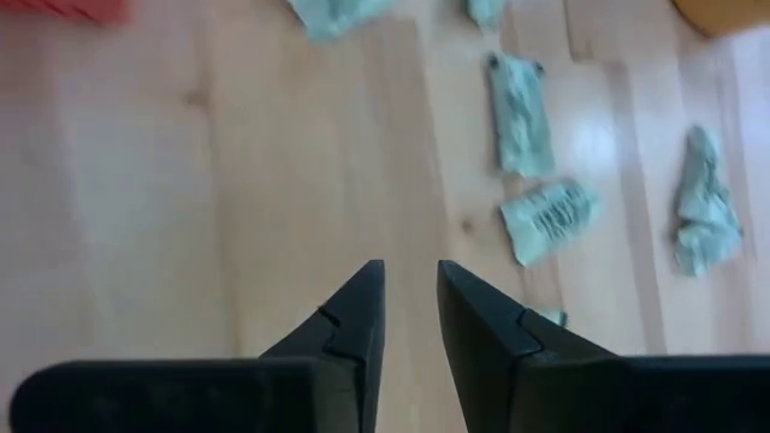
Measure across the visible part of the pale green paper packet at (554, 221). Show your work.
Physical span ≈ 2.9 cm
Endpoints: (541, 189), (564, 243)
Apparent span = sqrt((564 - 541)^2 + (243 - 189)^2) = 59 px
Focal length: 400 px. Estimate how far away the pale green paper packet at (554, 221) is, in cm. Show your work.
Depth = focal length * physical span / apparent span = 400 * 2.9 / 59 = 19.7 cm
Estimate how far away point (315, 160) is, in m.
0.152
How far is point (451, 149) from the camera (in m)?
0.175
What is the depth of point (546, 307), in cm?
19.2
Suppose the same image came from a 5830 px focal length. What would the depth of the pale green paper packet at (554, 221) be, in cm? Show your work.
Depth = focal length * physical span / apparent span = 5830 * 2.9 / 59 = 286.6 cm
